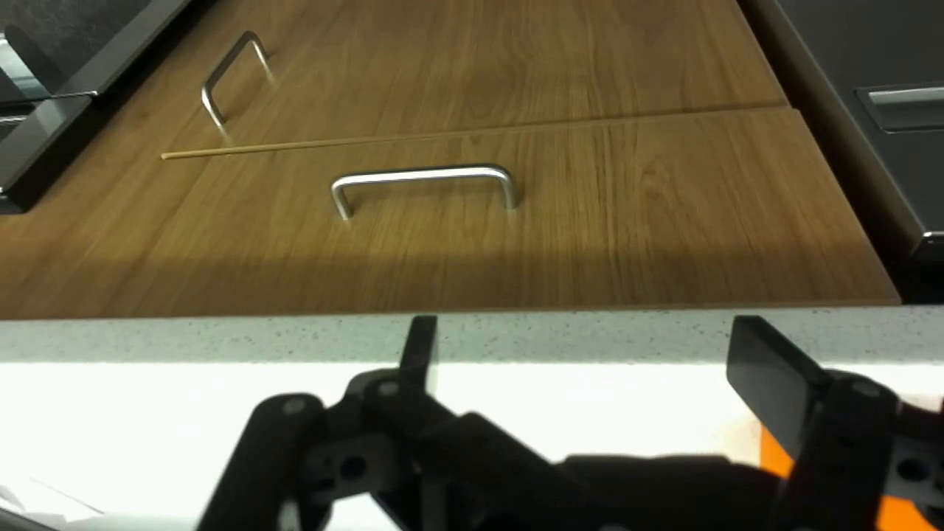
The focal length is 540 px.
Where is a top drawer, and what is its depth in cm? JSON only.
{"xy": [394, 68], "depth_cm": 45.9}
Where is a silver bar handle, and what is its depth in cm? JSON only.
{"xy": [483, 170], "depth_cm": 30.5}
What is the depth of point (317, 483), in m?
0.112
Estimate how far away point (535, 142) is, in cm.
35.7
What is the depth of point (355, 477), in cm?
11.5
